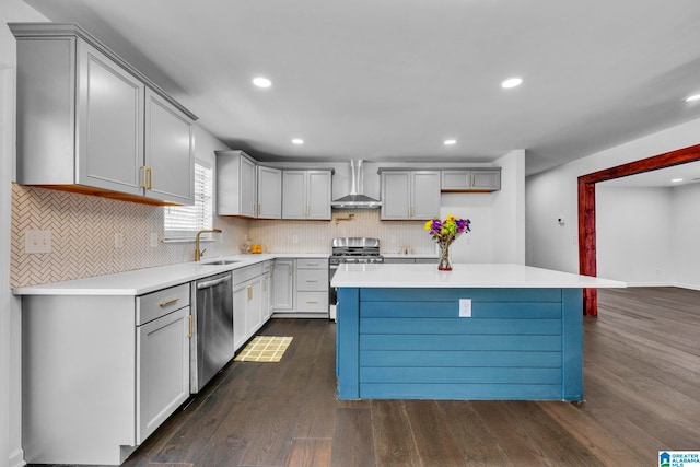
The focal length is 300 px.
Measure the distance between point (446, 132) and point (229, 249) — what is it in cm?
329

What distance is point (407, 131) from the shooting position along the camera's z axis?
12.1 feet

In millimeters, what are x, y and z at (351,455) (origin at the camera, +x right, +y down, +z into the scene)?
(9, 1246, 1707)

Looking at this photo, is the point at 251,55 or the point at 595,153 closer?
the point at 251,55

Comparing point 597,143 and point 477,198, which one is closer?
point 597,143

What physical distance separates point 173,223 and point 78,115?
1594 millimetres

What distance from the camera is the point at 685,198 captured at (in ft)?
22.5

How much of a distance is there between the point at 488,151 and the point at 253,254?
12.8 ft

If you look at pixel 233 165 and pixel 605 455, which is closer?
pixel 605 455

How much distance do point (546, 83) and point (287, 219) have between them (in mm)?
3713

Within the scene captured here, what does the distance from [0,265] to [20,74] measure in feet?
3.24

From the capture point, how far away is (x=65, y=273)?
185 cm

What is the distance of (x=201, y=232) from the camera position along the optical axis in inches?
129

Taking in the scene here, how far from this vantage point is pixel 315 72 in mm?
2352

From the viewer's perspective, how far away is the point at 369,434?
6.22 ft

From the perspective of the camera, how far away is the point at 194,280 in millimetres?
2240

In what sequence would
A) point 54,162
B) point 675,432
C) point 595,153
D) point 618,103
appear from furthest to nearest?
point 595,153
point 618,103
point 675,432
point 54,162

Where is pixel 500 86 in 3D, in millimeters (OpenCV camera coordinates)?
(1275, -1243, 2578)

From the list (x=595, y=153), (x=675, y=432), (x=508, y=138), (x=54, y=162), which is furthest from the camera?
(x=595, y=153)

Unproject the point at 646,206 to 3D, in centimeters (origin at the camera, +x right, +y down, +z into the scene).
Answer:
(696, -64, 713)

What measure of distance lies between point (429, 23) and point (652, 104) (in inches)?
108

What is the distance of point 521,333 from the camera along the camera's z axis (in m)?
2.33

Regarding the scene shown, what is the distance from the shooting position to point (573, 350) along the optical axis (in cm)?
230
